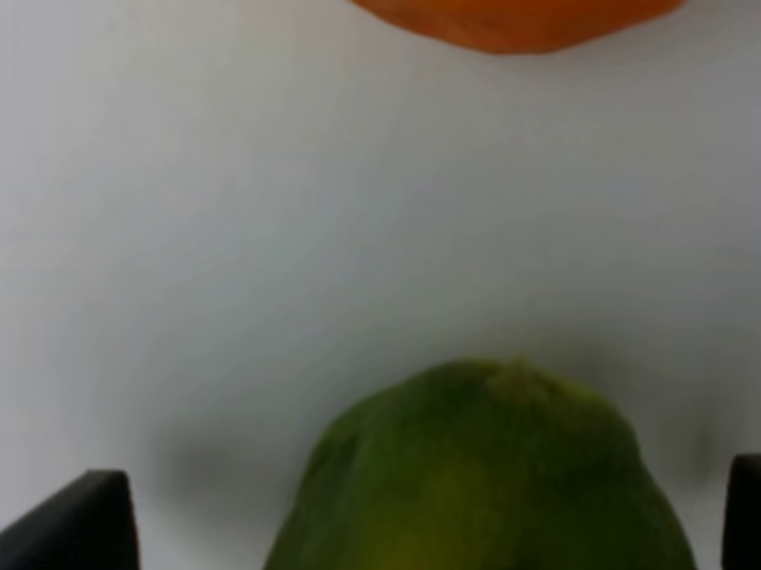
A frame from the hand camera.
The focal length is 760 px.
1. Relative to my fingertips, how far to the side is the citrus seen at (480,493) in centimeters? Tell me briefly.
I'd say 0.5 centimetres right.
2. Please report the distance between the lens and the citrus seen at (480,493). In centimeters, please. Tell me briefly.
About 9.1 centimetres from the camera.
